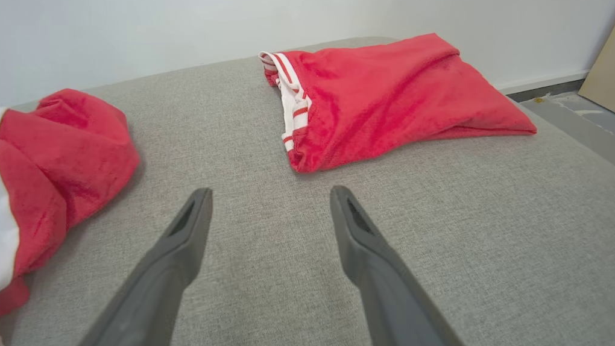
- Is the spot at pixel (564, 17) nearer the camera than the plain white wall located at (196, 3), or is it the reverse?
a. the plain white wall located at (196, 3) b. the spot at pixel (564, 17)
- a
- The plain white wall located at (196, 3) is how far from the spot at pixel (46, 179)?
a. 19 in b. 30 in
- a
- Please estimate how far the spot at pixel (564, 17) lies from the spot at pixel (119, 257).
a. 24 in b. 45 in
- b
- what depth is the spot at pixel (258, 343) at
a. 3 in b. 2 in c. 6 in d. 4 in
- c
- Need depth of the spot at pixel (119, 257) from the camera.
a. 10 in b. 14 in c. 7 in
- c
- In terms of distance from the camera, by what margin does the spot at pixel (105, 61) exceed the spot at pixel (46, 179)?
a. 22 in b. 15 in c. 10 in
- b
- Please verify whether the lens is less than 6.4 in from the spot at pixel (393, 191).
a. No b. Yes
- a
